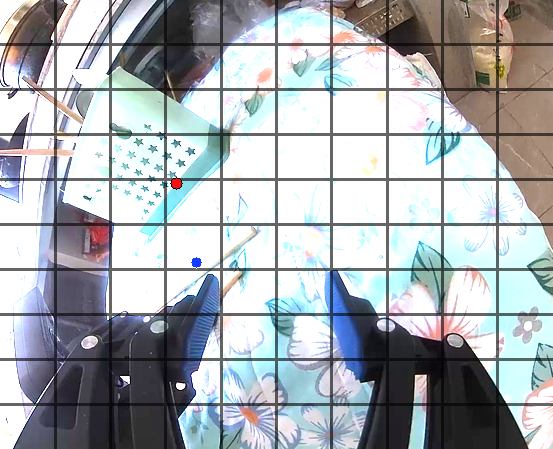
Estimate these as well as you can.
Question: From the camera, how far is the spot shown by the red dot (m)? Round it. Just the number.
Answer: 0.25

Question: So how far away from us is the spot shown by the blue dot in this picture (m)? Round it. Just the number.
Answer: 0.22

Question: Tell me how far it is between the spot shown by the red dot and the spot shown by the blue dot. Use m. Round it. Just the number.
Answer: 0.09

